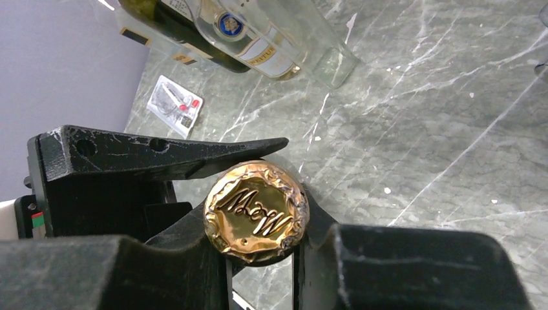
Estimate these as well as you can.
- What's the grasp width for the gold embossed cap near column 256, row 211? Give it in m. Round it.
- 0.03 meters
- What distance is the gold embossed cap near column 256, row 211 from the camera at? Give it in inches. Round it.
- 3 inches
